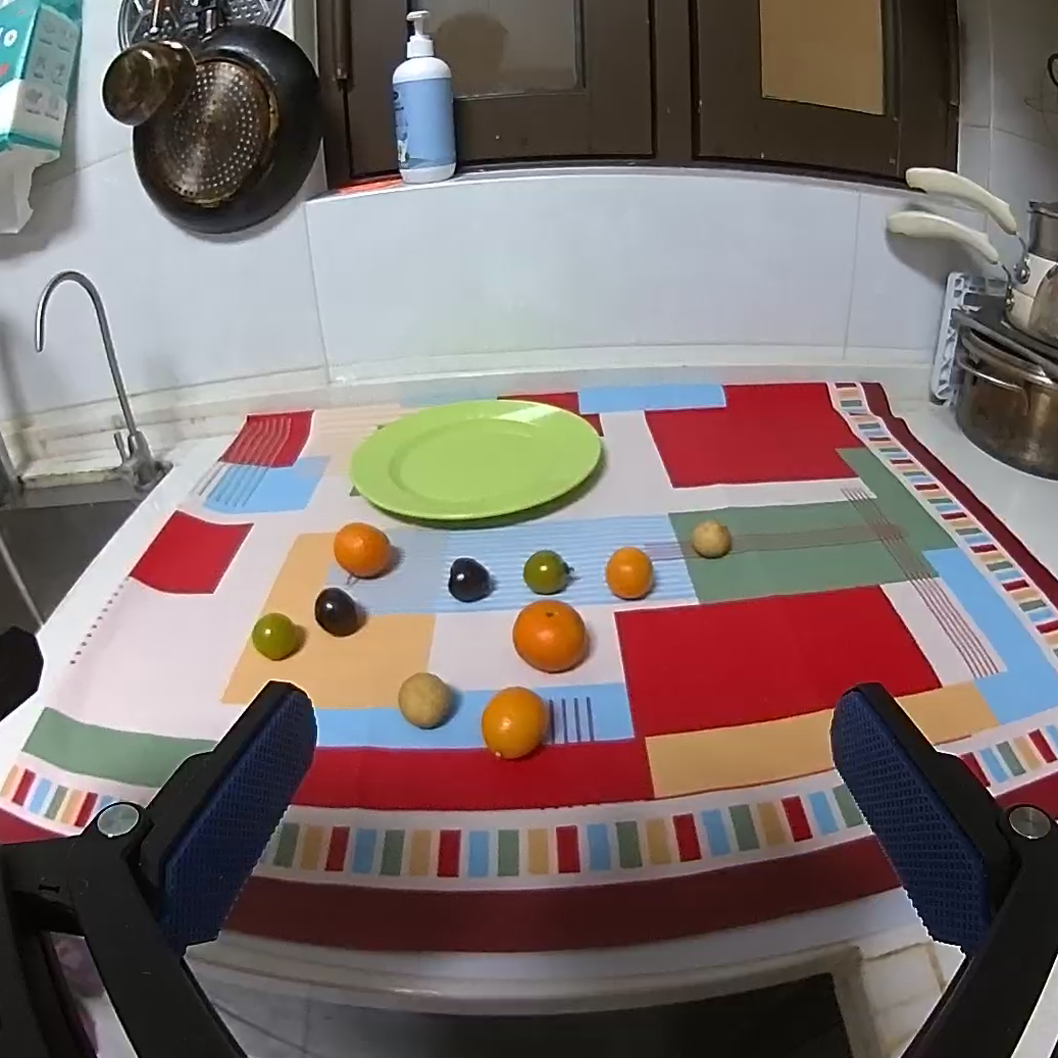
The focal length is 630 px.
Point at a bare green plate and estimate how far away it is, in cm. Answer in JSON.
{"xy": [476, 459], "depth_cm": 55.8}
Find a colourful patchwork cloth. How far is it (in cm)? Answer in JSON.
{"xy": [768, 654], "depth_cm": 35.0}
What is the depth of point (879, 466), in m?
0.540
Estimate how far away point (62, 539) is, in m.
0.577
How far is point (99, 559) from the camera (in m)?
0.439
